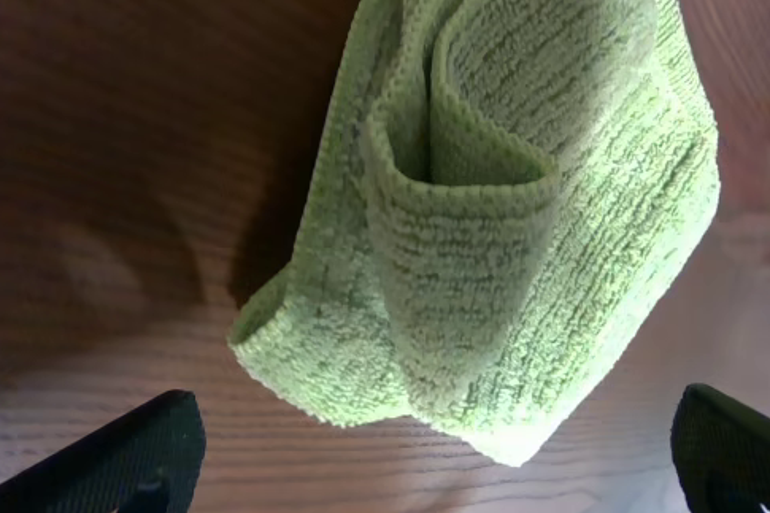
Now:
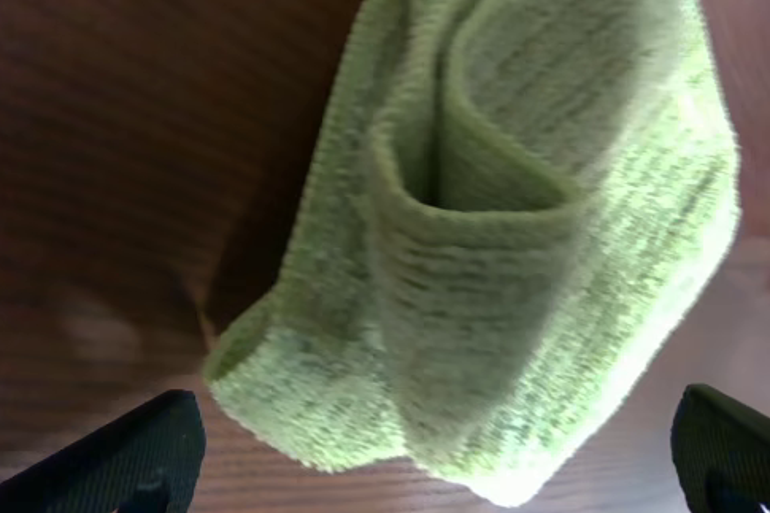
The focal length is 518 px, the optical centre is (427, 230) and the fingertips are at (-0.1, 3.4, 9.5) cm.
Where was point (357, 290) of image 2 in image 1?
[362, 263]
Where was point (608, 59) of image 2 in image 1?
[585, 46]
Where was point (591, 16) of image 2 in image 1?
[567, 8]
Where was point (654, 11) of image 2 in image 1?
[626, 1]
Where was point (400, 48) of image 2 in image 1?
[394, 43]
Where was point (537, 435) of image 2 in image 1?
[531, 394]
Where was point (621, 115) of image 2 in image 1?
[599, 97]
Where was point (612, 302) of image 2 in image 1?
[599, 272]
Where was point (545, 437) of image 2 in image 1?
[539, 396]
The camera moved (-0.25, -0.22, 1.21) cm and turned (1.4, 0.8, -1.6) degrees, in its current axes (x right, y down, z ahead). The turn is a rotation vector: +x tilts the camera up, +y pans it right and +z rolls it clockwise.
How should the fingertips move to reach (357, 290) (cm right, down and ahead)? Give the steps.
Match in image 1: (362, 263)
Lens distortion: small
Corrected for the turn = (362, 263) rotated by (-1.4, -0.8, 1.6) degrees = (353, 274)
Shift in y = 274 - 290 = -16 px
Pixels from centre = 274 - 230 = 44 px
Depth = (focal length × move down - pixels from centre × move ahead) / shift = (518 × (-0.22) - 44 × 1.21) / (-16) = (-113.96 - 53.24) / (-16) = -167.2 / (-16) = 10.4 cm
Right of the camera = (x - centre x) × depth / focal length = (357 - 427) × 10.4 / 518 = -1.4 cm
Down from the camera = (y - centre y) × depth / focal length = (290 - 230) × 10.4 / 518 = 1.2 cm
Offset = (right, down, depth) - fingertips = (-1.4, 1.2, 10.4) - (-0.1, 3.4, 9.5) = (-1.3, -2.2, 0.9) cm
Between the fingers? no
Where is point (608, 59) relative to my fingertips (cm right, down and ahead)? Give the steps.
Match in image 1: (585, 46)
Lens distortion: small
Corrected for the turn = (585, 46) rotated by (-1.4, -0.8, 1.6) degrees = (581, 65)
Shift in x = 581 - 608 = -27 px
Pixels from centre = 581 - 427 = 154 px
Depth = (focal length × move right - pixels from centre × move ahead) / shift = (518 × (-0.25) - 154 × 1.21) / (-27) = (-129.5 - 186.34) / (-27) = -315.84 / (-27) = 11.7 cm
Right of the camera = (x - centre x) × depth / focal length = (608 - 427) × 11.7 / 518 = 4.1 cm
Down from the camera = (y - centre y) × depth / focal length = (59 - 230) × 11.7 / 518 = -3.9 cm
Offset = (right, down, depth) - fingertips = (4.1, -3.9, 11.7) - (-0.1, 3.4, 9.5) = (4.2, -7.3, 2.2) cm
Between the fingers? no
